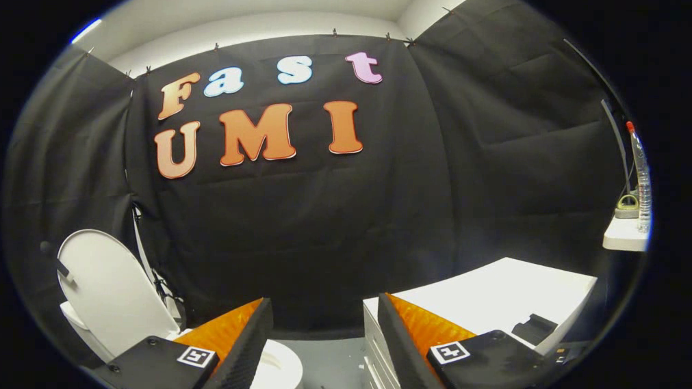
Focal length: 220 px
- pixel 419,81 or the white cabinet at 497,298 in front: the white cabinet at 497,298
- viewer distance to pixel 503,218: 989 mm
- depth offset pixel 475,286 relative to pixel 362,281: -682 mm
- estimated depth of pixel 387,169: 1220 mm
